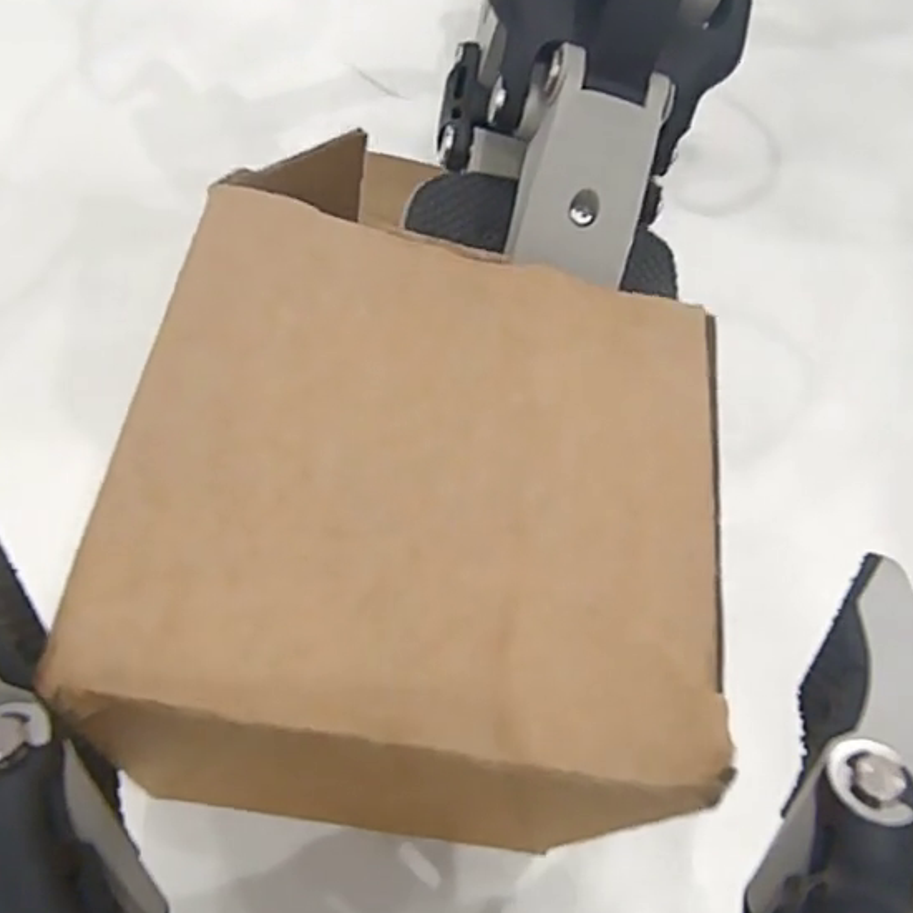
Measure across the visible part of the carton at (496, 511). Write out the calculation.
True span ≈ 7.9 cm
Edge pixels: (115, 453), (717, 546)
Span in the image = √((717 - 115)² + (546 - 453)²) = 609 px
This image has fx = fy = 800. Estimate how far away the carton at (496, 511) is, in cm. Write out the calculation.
Depth = focal length × true span / span in the image = 800 × 7.9 / 609 = 10.4 cm
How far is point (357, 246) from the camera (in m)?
0.118
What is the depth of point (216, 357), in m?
0.105
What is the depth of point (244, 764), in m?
0.100
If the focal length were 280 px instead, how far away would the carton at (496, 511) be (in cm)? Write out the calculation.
Depth = focal length × true span / span in the image = 280 × 7.9 / 609 = 3.6 cm
